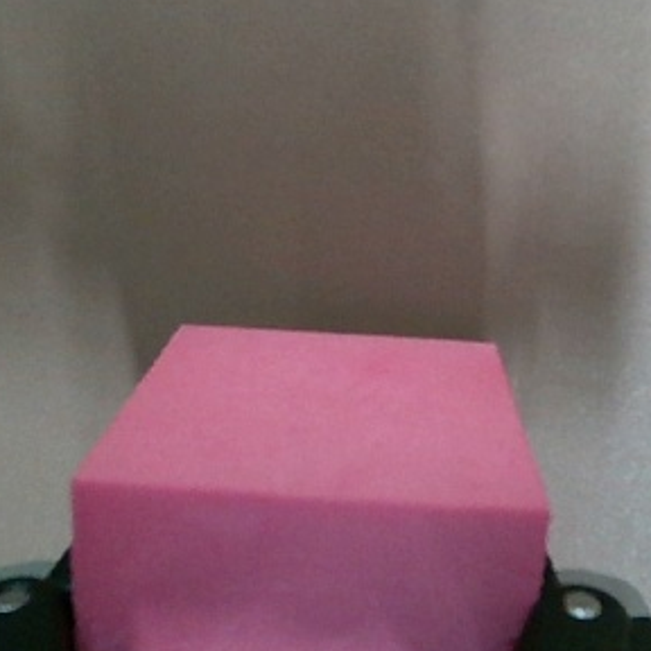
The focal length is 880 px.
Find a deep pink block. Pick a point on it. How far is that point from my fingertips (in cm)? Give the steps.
Where the fingertips would meet: pixel (320, 549), depth ≈ 16.4 cm
Deep pink block: pixel (310, 511), depth ≈ 10.9 cm
Ahead = object depth - fingertip depth = 10.9 - 16.4 = -5.5 cm
Right of the fingertips ≈ 0.2 cm
Down from the fingertips ≈ -2.6 cm
Straight-line distance = √(ahead² + right² + down²) = √((-5.5)² + 0.2² + (-2.6)²) = 6.1 cm
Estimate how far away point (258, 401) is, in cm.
13.5
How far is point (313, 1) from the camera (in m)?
0.163
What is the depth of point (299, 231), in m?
0.172
